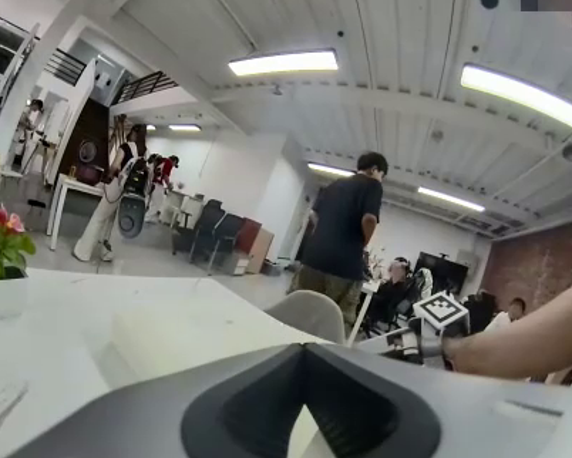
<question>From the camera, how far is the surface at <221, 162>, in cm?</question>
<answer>435.3cm.</answer>
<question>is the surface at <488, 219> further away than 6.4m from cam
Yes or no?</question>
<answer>No.</answer>
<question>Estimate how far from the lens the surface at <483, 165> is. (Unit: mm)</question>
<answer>2355mm.</answer>
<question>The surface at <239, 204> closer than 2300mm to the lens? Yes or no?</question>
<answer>No.</answer>
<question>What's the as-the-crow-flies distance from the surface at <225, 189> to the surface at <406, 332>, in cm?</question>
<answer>430.7cm.</answer>
